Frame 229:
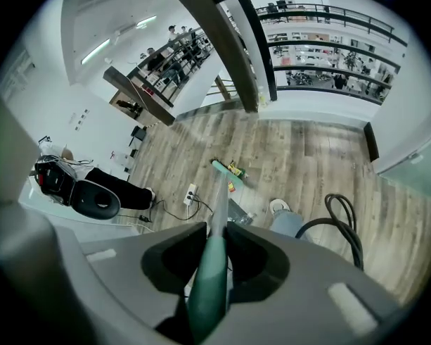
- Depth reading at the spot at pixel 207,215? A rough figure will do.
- 0.92 metres.
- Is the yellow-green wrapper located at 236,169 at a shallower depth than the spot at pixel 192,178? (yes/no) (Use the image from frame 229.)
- Yes.
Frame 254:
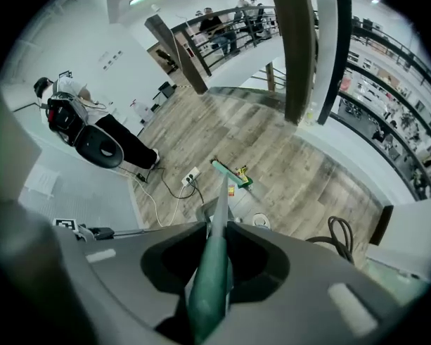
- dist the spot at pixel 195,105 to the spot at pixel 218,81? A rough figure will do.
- 0.63 metres.
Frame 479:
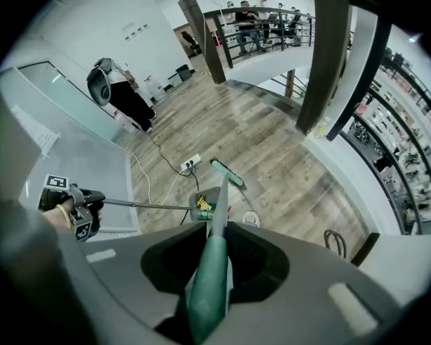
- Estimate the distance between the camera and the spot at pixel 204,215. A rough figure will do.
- 0.76 metres.
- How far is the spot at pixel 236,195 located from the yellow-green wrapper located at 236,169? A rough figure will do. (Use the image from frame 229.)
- 0.22 metres.
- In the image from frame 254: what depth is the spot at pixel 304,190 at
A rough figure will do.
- 0.61 metres.
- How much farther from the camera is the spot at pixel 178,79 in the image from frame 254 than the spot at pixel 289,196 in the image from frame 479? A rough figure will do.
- 1.82 metres.
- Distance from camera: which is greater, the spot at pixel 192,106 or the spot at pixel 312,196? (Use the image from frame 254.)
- The spot at pixel 192,106.
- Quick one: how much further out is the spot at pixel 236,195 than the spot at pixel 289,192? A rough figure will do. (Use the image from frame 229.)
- 0.19 metres.
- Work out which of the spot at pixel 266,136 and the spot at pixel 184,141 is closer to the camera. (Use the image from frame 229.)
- The spot at pixel 266,136.
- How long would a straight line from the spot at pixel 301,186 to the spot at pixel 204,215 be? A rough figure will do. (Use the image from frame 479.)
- 0.75 metres.
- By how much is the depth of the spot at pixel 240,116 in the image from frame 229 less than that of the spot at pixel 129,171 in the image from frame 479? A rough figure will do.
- 0.34 metres.
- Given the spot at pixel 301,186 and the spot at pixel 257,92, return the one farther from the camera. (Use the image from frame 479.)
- The spot at pixel 257,92.
